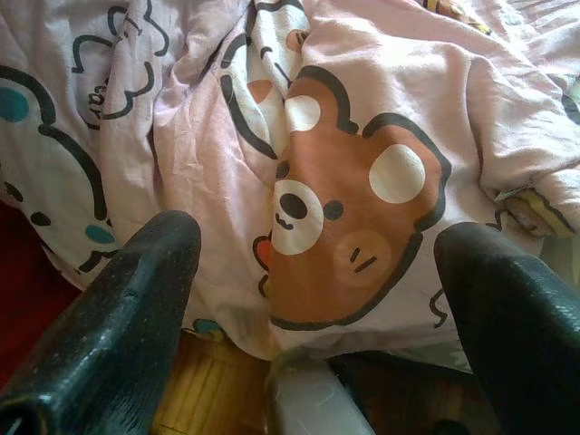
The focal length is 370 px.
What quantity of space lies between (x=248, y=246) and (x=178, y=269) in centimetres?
21.8

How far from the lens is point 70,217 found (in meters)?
0.346

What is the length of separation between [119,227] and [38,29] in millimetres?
165

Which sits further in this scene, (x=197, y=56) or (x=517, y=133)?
(x=197, y=56)

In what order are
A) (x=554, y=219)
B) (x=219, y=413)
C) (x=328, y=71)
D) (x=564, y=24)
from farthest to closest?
1. (x=219, y=413)
2. (x=564, y=24)
3. (x=328, y=71)
4. (x=554, y=219)

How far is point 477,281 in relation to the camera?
80 mm

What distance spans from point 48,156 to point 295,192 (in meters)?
0.215

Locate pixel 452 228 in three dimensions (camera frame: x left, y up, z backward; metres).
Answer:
(-0.043, -0.003, -0.096)

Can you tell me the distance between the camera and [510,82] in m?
0.293

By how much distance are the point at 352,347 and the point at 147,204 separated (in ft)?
0.763

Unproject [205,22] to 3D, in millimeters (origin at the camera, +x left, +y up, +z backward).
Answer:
(78, 176, -326)

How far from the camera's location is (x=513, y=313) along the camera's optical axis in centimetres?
6.8

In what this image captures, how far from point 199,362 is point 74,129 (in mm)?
501

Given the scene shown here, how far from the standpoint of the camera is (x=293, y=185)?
0.281 metres

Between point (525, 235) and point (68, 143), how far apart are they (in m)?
0.383

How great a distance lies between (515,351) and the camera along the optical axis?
0.068 metres

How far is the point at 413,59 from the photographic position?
28.6 cm

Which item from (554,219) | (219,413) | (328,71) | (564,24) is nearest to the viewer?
(554,219)

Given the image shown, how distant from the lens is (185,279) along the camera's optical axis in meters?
0.091

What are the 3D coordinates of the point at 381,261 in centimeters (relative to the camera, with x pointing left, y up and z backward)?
(-6.9, -3.4, -27.6)

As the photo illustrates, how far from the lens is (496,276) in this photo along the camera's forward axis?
0.240ft

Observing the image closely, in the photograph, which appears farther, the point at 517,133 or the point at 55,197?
the point at 55,197

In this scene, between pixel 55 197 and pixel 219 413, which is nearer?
pixel 55 197
